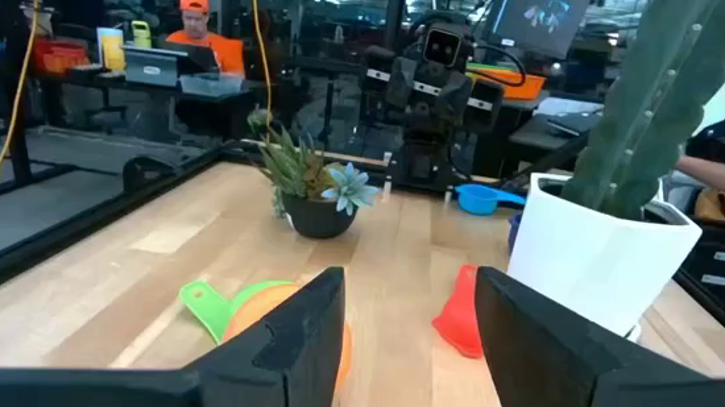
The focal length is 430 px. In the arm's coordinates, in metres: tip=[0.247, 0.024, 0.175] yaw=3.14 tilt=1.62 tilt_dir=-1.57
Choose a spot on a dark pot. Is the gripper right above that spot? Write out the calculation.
Dark pot: at (320, 219)
Spot straight below the gripper: below the image
Gap right in the image ≈ -0.052 m
Gap up in the image ≈ 0.394 m
Image right, in the arm's axes = (cos(yaw), sin(yaw)) = (cos(3.14), sin(3.14)) = (-1.000, 0.002)
Image up, in the arm's axes = (-sin(yaw), cos(yaw)) = (-0.002, -1.000)
Move = gap right × image right + gap up × image up = -0.052 × (-1.000, 0.002) + 0.394 × (-0.002, -1.000) = (0.051, -0.394) m
Goal = tip + move = (0.247, 0.024) + (0.051, -0.394) = (0.298, -0.370) m
Distance to move = √(0.051² + (-0.394)²) = 0.397 m
Lined up (within 0.02 m)? 0.397 ≥ 0.02, so no
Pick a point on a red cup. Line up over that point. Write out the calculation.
Red cup: at (462, 316)
Spot straight below the gripper: below the image
Gap right in the image ≈ 0.096 m
Gap up in the image ≈ 0.239 m
Image right, in the arm's axes = (cos(yaw), sin(yaw)) = (cos(3.14), sin(3.14)) = (-1.000, 0.002)
Image up, in the arm's axes = (-sin(yaw), cos(yaw)) = (-0.002, -1.000)
Move = gap right × image right + gap up × image up = 0.096 × (-1.000, 0.002) + 0.239 × (-0.002, -1.000) = (-0.096, -0.239) m
Goal = tip + move = (0.247, 0.024) + (-0.096, -0.239) = (0.151, -0.215) m
Distance to move = √((-0.096)² + (-0.239)²) = 0.258 m
Lined up before the move (within 0.02 m)? 0.258 ≥ 0.02, so no
